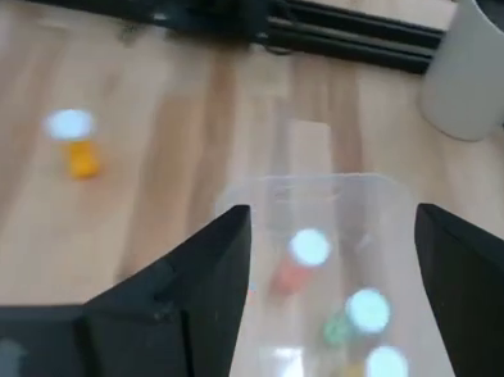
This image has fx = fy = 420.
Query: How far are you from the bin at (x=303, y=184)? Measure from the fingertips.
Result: 11.1in.
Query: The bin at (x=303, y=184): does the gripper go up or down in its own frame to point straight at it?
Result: Down.
